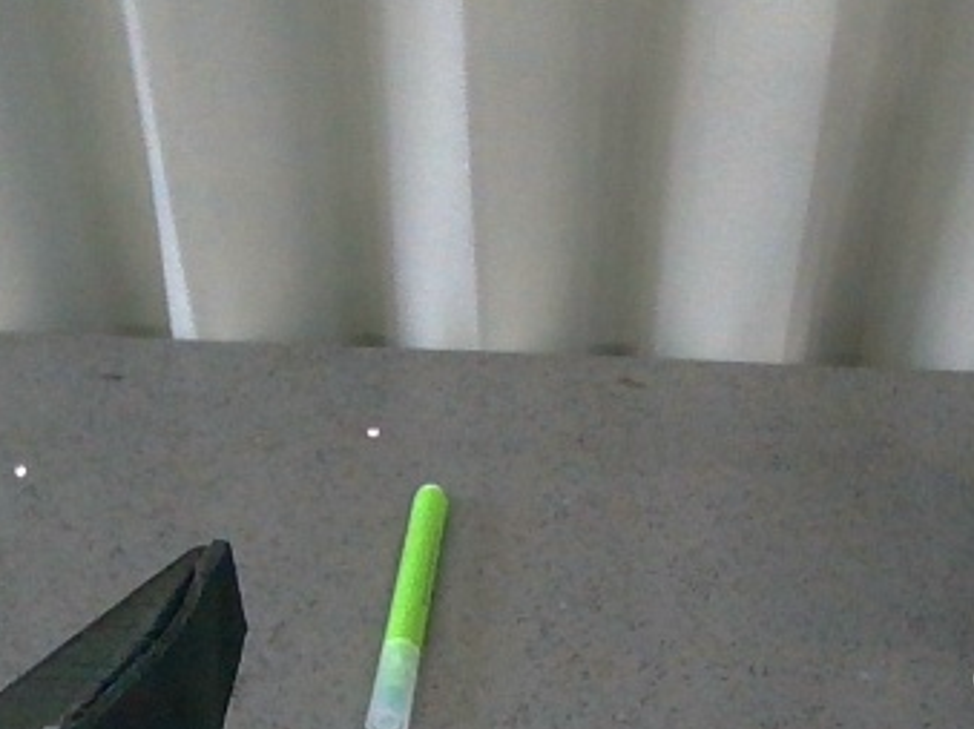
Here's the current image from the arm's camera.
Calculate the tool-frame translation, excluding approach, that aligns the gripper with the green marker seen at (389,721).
left: 0.083 m, down: 0.265 m
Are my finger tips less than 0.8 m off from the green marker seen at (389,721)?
yep
